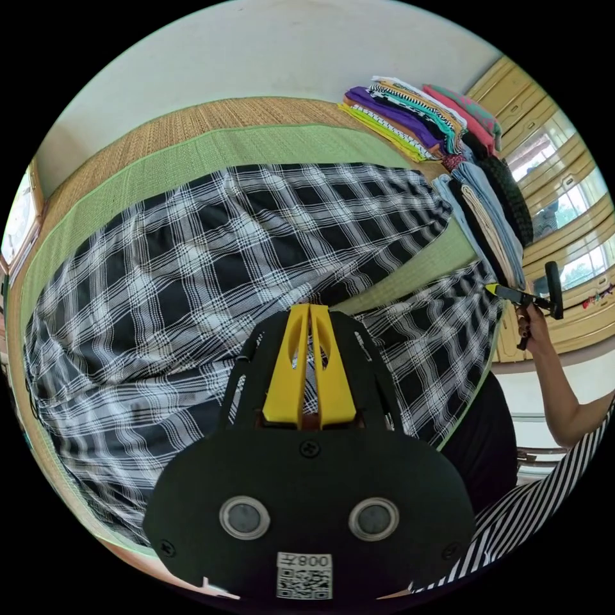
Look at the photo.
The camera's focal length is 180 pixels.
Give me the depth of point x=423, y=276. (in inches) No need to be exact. 9 inches
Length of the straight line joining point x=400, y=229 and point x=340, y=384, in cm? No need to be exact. 27 centimeters
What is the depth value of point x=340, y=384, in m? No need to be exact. 0.07 meters
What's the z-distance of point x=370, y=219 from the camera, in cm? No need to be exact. 23 centimeters
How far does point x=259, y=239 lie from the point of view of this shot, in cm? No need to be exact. 18 centimeters
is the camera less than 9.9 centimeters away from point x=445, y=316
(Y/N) N
